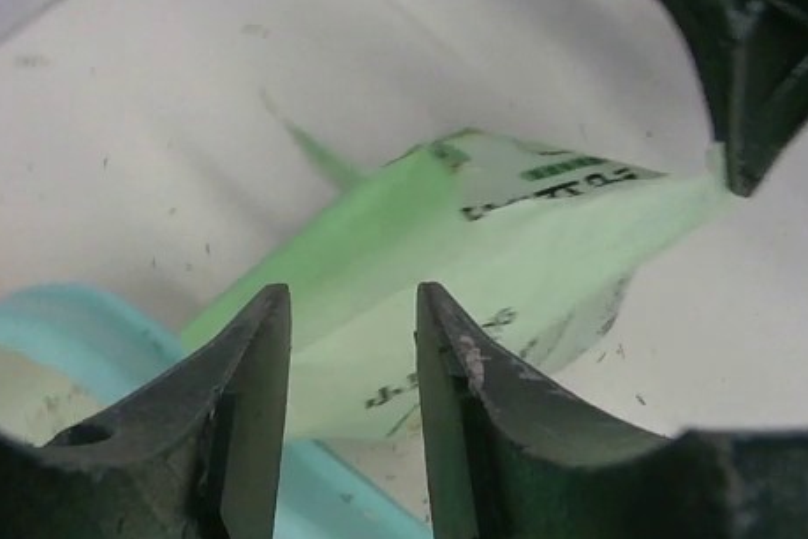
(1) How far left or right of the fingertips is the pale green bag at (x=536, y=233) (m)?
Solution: My estimate is 0.072 meters right.
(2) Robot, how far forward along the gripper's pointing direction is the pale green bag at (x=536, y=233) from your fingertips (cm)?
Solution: About 8.4 centimeters.
